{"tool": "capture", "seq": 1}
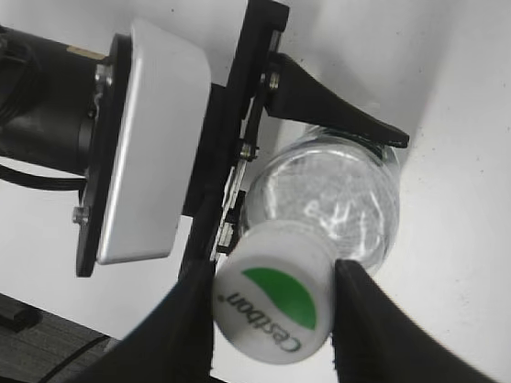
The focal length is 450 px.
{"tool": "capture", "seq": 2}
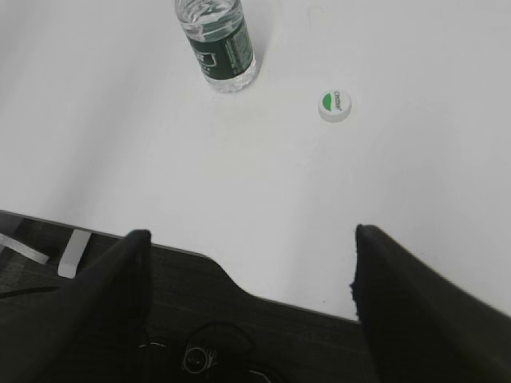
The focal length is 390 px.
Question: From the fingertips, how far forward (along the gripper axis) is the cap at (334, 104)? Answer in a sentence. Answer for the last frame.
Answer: The cap at (334, 104) lies ahead of the gripper tips, along the gripper axis, by 10.8 inches.

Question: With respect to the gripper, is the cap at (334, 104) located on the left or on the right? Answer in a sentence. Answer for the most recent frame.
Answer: With the gripper as reference, the cap at (334, 104) sits to the right.

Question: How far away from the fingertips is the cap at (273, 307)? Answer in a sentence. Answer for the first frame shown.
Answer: From the fingertips, the distance to the cap at (273, 307) comes to 0.6 inches.

